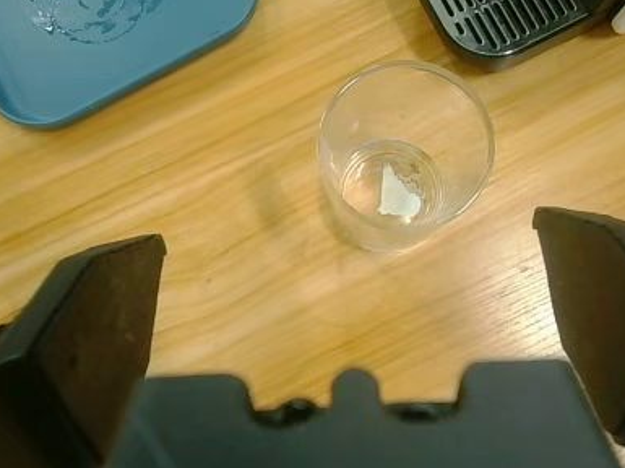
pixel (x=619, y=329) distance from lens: 8.1 cm
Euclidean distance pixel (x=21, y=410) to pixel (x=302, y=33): 26.7 cm
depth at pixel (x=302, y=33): 29.7 cm
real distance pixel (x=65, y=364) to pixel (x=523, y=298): 24.0 cm
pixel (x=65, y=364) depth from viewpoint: 8.2 cm
